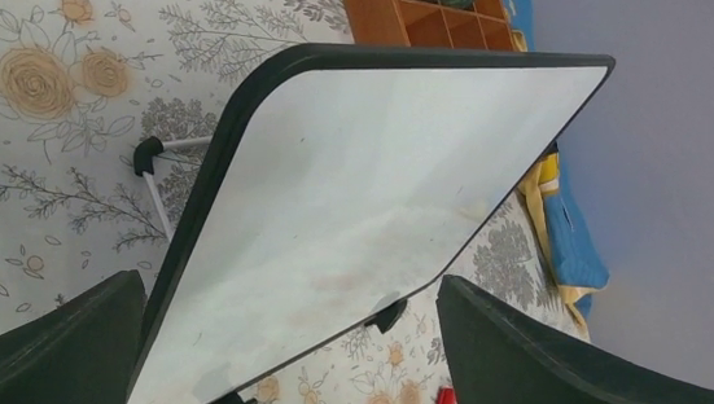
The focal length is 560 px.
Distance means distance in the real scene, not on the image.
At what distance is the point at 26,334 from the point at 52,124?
0.21 metres

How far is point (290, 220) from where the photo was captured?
0.624ft

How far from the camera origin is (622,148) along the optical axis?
84.4cm

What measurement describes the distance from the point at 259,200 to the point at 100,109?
0.579 feet

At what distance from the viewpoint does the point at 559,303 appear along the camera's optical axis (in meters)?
0.74

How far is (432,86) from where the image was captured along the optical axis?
0.19 metres

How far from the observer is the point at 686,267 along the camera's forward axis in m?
0.80

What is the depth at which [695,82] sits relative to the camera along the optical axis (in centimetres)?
79.4

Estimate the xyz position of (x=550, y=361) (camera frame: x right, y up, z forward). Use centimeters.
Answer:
(2.9, -2.5, 8.8)

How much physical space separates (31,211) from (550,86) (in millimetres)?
260

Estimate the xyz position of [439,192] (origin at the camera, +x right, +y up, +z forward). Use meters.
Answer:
(0.041, 0.005, 0.286)

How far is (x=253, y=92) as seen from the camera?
0.429 ft

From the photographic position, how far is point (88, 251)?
0.883 ft

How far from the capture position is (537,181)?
0.70 m

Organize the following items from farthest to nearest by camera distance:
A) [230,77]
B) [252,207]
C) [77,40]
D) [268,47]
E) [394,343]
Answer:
[394,343] > [268,47] > [230,77] > [77,40] > [252,207]

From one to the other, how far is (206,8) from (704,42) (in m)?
0.70

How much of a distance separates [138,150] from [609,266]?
0.75m

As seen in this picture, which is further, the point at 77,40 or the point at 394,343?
the point at 394,343

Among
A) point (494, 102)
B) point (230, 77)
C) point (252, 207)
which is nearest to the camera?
point (252, 207)

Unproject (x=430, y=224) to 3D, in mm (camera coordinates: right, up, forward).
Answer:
(40, -13, 320)

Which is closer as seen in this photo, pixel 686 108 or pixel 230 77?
pixel 230 77

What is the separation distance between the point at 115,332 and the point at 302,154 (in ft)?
0.24

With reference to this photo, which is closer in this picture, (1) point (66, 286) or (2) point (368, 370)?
(1) point (66, 286)
